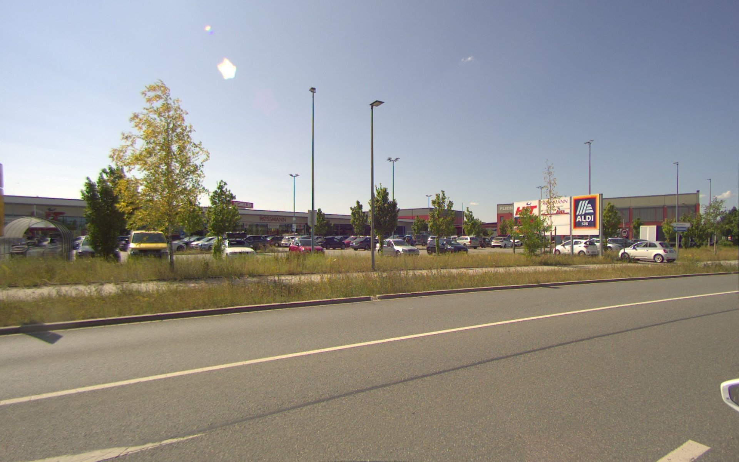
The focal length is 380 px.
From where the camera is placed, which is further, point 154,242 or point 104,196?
point 154,242

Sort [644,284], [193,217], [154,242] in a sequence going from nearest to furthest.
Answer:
1. [644,284]
2. [154,242]
3. [193,217]

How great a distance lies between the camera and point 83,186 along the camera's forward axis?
675 inches

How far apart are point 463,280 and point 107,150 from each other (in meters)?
13.0

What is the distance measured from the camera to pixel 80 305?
7.19 m

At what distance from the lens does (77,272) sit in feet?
38.3

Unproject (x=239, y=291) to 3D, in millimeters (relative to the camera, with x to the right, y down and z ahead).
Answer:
(-3287, 1376, 9355)

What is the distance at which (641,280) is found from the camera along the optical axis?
14.1 m

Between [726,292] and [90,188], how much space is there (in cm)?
2378

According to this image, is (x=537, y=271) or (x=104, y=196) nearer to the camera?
(x=537, y=271)

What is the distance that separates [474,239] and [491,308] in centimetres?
3982

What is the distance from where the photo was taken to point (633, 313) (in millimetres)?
7593

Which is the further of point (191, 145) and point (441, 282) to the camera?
point (191, 145)

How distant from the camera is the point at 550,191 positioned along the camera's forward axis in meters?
25.4

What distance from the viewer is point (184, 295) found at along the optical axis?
8.32 meters

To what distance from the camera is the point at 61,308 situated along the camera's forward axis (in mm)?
7008

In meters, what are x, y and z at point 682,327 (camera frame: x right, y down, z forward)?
(5.23, 1.51, 6.39)

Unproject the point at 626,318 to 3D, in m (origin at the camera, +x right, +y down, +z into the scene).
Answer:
(4.66, 1.49, 6.95)

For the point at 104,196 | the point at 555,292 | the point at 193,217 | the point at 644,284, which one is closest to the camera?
the point at 555,292

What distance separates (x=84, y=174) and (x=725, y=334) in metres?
21.7

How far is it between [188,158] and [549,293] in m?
13.8

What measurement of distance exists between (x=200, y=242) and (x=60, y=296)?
3277 cm

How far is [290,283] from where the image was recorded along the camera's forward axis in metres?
11.2
